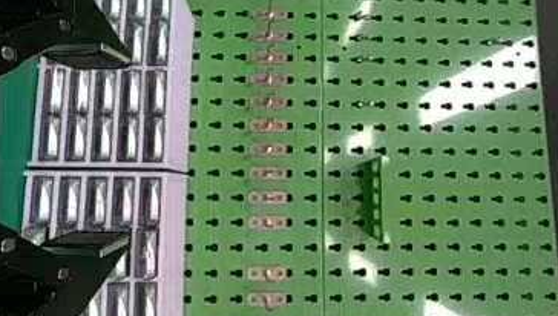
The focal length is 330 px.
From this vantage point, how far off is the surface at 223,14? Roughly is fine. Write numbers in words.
seventy-three centimetres
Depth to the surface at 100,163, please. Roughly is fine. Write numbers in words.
fifty-two centimetres
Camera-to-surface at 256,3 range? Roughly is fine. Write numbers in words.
seventy-two centimetres
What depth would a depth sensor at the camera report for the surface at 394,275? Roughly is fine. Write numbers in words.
sixty-eight centimetres
